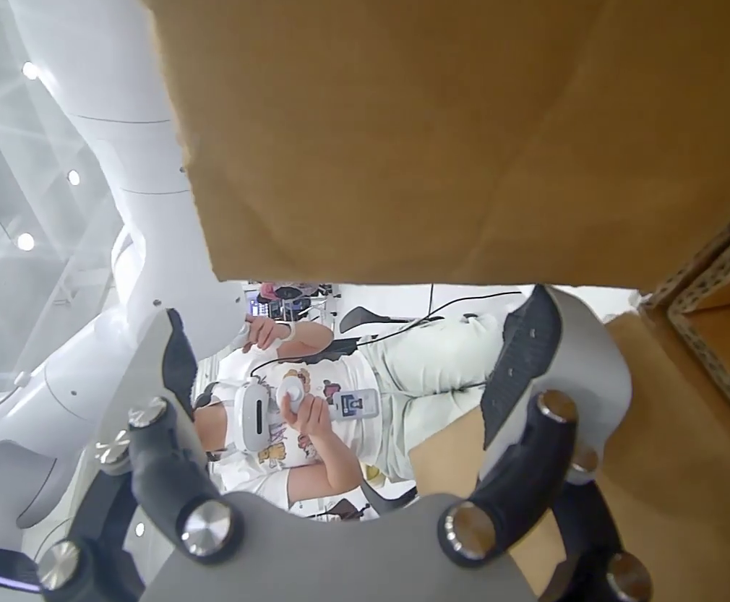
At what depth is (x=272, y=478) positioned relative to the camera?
2.600 ft

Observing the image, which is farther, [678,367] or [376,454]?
[376,454]

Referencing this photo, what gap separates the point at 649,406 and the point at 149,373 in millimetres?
141

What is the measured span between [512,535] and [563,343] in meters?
0.044

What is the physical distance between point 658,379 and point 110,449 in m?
0.144

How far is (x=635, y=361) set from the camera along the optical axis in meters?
0.103

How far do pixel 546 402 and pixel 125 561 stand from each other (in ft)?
0.305

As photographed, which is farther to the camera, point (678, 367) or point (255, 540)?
point (678, 367)

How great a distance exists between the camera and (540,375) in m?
0.082

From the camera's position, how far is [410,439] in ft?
2.625

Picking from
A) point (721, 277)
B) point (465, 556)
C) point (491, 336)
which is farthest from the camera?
point (491, 336)

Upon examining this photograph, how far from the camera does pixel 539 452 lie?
2.74 inches

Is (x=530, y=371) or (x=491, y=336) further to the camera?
(x=491, y=336)

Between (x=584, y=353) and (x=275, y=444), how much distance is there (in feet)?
2.672

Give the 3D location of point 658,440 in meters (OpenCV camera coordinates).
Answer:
(0.083, 0.040, 0.095)

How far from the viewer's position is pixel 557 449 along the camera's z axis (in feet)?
0.229

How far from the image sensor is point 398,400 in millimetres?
847

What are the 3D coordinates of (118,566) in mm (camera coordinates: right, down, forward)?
(-48, 52, 63)

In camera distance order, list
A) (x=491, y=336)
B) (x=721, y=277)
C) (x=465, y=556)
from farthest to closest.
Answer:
(x=491, y=336) > (x=721, y=277) > (x=465, y=556)

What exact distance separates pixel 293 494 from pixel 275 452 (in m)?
0.103

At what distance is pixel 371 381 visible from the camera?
85.9cm

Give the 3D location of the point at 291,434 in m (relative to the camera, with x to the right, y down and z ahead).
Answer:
(-0.173, 0.307, 0.789)

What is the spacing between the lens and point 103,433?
79 millimetres
